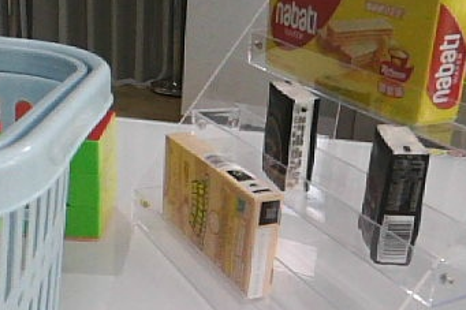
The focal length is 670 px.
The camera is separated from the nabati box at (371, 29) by 47.2 cm.
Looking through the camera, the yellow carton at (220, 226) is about 51.5 cm away.
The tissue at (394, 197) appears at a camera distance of 39.5 cm.
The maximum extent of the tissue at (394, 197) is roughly 8.4 cm.
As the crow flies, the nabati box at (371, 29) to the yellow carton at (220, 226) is 17.9 cm.
